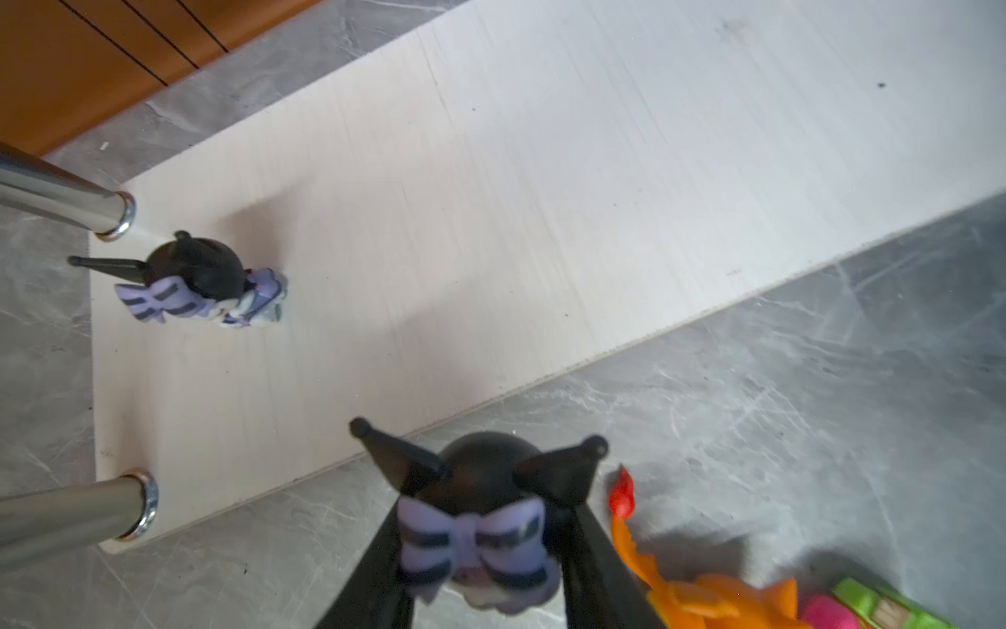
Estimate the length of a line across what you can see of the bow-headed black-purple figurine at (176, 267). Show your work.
Physical size ≈ 3.0 cm
Edges: (174, 315), (179, 231)
Apparent size = √((179 − 174)² + (315 − 231)²) = 84 px
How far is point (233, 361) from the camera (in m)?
0.180
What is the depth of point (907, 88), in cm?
14.6
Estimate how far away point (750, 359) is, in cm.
19.5
